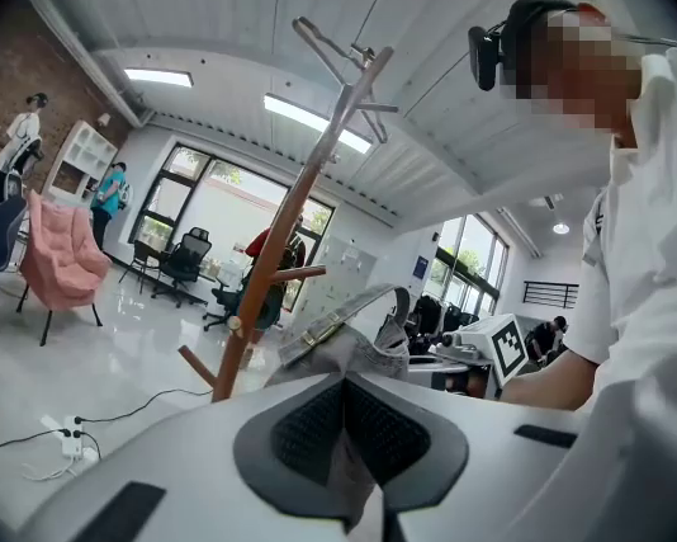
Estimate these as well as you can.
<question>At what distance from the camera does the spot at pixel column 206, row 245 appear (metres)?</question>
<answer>About 2.754 m</answer>
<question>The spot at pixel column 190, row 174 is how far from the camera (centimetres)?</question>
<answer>About 294.4 cm</answer>
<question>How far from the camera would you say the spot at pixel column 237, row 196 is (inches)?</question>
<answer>About 127.5 in</answer>
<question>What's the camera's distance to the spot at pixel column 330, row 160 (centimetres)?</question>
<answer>About 214.2 cm</answer>
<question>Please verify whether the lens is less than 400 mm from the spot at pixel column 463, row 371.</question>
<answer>Yes</answer>
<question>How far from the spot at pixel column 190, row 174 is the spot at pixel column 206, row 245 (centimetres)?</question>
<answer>About 160.1 cm</answer>
